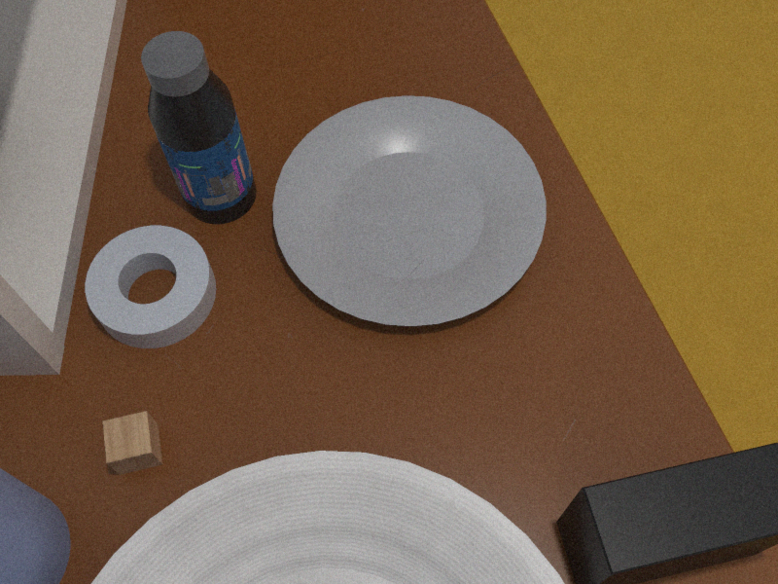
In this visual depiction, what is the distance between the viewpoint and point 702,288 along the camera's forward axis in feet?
4.228

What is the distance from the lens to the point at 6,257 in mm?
470

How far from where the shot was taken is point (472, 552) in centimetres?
39.6

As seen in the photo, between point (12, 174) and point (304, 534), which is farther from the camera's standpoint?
point (12, 174)

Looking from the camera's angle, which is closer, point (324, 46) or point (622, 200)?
point (324, 46)

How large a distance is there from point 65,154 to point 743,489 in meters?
0.410

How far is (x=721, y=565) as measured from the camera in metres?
0.404

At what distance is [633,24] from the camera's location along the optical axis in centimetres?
154.1

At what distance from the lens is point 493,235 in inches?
18.98

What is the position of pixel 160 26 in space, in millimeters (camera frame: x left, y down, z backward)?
(156, -181, -572)

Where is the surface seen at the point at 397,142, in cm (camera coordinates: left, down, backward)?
(-0.5, -9.2, -51.5)

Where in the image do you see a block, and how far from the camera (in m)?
(132, 443), 0.414 m

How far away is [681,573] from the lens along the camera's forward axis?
40.3cm

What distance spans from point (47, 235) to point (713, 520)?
376 millimetres

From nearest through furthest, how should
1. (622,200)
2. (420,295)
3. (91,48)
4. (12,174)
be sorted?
1. (420,295)
2. (12,174)
3. (91,48)
4. (622,200)

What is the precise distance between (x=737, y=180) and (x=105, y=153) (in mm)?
1144

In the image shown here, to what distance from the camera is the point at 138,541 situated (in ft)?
1.302

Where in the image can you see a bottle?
(197, 128)
